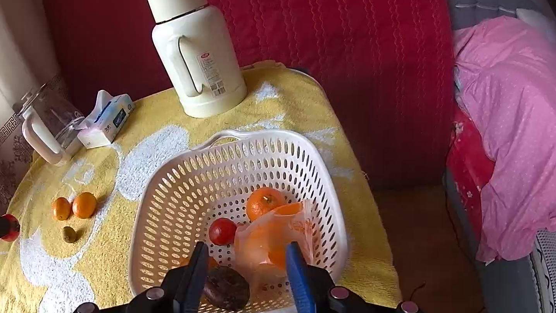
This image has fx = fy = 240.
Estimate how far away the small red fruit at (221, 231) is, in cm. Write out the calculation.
True span ≈ 2.8 cm
Edge pixels: (218, 245), (225, 217)
Span in the image = √((225 - 218)² + (245 - 217)²) = 29 px
Distance from the camera = focal length · true span / span in the image = 240 · 2.8 / 29 = 23.2 cm
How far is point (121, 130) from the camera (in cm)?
46.1
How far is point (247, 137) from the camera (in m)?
0.226
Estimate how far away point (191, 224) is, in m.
0.252
